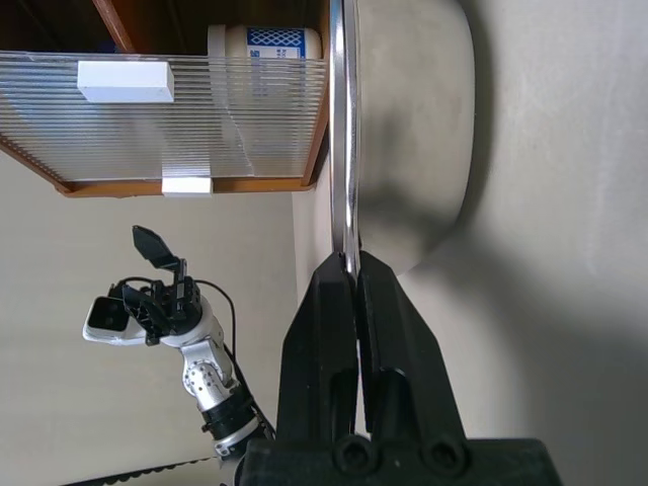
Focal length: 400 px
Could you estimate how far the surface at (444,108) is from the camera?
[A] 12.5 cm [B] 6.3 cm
A

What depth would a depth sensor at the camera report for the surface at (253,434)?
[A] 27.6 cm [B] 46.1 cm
B

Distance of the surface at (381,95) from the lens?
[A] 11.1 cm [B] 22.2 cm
A

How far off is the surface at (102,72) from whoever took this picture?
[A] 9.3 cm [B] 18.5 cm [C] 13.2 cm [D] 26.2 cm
D

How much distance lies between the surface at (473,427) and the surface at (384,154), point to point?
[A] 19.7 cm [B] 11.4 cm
B

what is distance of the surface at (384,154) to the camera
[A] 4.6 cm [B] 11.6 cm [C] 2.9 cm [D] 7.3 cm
B

